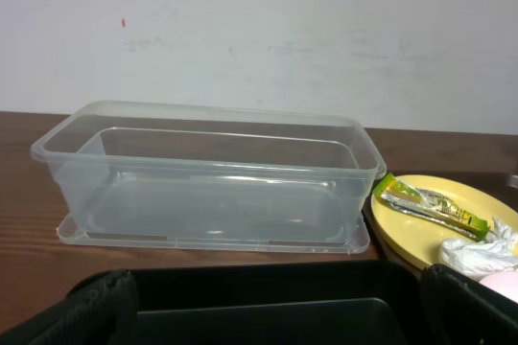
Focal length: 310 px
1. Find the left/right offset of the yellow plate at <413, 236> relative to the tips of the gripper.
right 0.158 metres
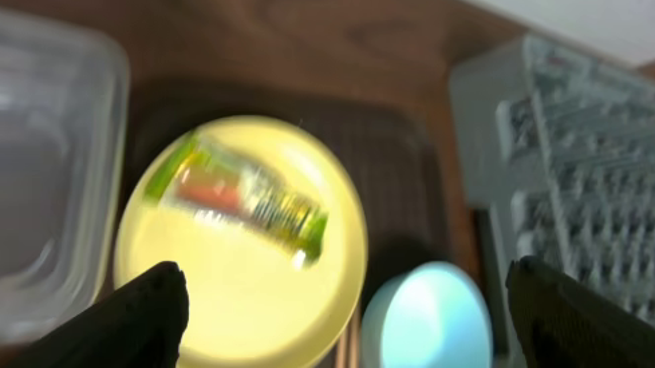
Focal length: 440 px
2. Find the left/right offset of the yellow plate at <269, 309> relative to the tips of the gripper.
left 0.054 metres
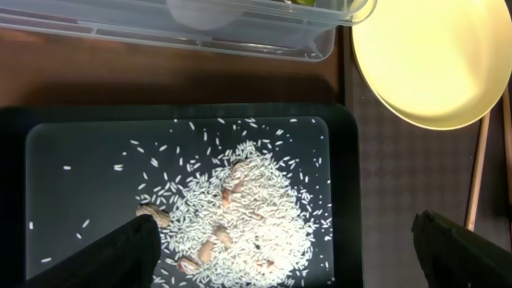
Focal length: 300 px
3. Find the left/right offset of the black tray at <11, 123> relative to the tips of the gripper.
left 0.192 metres
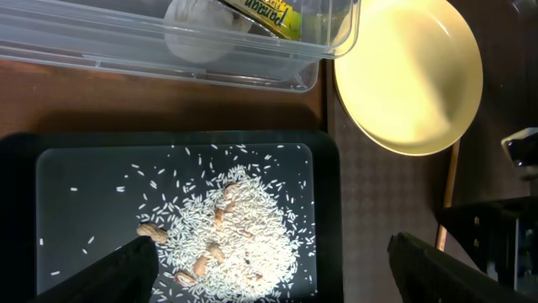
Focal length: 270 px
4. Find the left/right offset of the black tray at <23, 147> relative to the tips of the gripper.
left 0.191 metres
